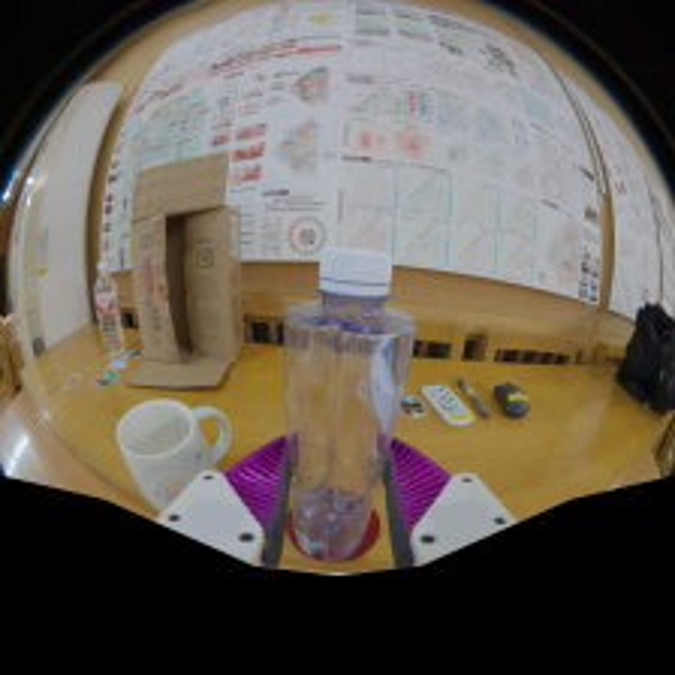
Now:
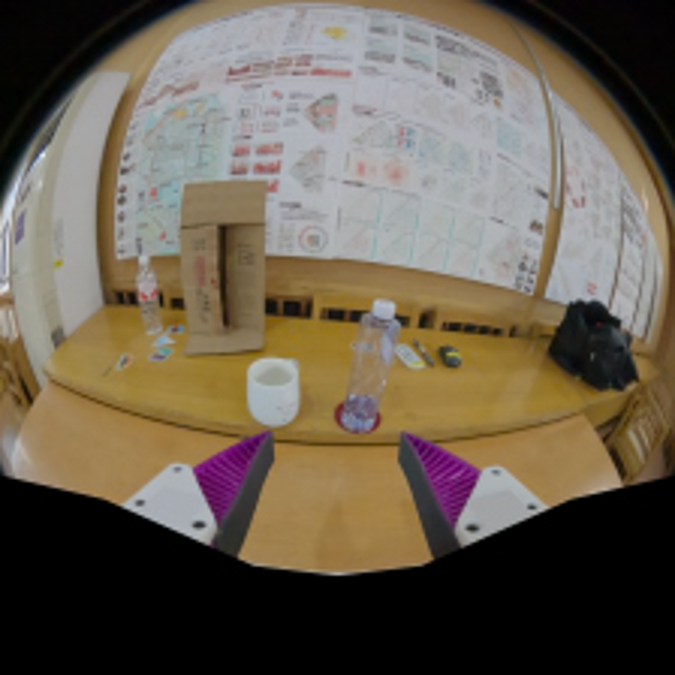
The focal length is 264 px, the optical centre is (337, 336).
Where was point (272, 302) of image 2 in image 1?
[262, 326]
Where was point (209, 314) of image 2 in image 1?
[161, 334]
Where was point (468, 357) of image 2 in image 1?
[535, 399]
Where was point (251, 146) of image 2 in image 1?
[231, 132]
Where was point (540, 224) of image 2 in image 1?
[595, 212]
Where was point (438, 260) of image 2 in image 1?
[485, 260]
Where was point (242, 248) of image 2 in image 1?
[201, 245]
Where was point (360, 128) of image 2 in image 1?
[358, 96]
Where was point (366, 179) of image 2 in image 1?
[373, 153]
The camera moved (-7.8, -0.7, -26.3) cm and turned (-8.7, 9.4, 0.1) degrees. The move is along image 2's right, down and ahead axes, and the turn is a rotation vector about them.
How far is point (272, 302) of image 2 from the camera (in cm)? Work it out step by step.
Match in image 1: (262, 326)
Lens distortion: small
Corrected for the turn = (262, 326) rotated by (8.7, -9.4, -0.1) degrees = (210, 283)
Disparity in x = 210 - 272 = -62 px
Pixels from centre = 210 - 337 = -127 px
Depth = (focal length · move right - pixels from centre · move ahead) / disparity = (264 · (-7.8) - (-127) · (-26.3)) / (-62) = (-2059.2 - 3340.1) / (-62) = -5399.3 / (-62) = 87.1 cm
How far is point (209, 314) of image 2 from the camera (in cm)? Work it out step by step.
Match in image 1: (161, 334)
Lens distortion: too large to triangulate
Estimated depth ≈ 63.0 cm
